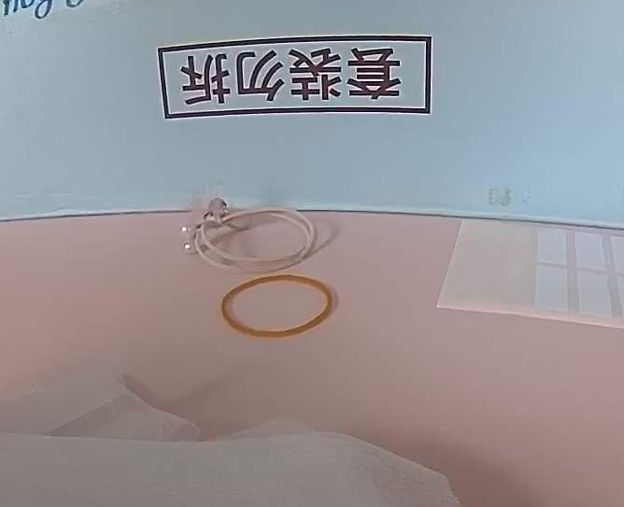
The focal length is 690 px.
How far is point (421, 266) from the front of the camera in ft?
0.940

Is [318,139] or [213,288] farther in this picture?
[318,139]

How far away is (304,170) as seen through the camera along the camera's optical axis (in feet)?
1.124

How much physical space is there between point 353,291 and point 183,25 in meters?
0.158

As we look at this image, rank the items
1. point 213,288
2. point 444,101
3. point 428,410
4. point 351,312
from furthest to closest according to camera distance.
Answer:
point 444,101 → point 213,288 → point 351,312 → point 428,410

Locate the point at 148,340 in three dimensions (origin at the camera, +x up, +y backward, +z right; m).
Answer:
(-0.030, -0.251, -0.060)

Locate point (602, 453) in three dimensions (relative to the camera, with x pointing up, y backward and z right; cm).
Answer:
(-5.4, -17.9, 8.2)

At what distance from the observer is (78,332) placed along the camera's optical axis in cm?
26.2

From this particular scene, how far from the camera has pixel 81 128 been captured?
1.167ft

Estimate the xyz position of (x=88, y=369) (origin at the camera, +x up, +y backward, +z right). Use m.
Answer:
(-0.038, -0.236, -0.079)

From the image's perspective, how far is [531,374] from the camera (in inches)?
8.42

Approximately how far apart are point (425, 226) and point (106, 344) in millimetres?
156

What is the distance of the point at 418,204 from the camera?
337 millimetres

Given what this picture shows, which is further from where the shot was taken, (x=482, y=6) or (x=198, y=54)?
(x=198, y=54)

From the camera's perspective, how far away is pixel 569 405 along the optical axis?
0.199m

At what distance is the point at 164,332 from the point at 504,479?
13.8 centimetres

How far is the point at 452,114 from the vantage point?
0.315m

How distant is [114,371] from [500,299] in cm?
14.4

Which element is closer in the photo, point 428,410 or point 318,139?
point 428,410

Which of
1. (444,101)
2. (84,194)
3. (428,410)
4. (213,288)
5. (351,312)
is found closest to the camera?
(428,410)

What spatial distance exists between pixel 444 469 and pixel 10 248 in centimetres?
26.7

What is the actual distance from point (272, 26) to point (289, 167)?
0.232ft

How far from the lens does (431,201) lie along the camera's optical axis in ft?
1.099
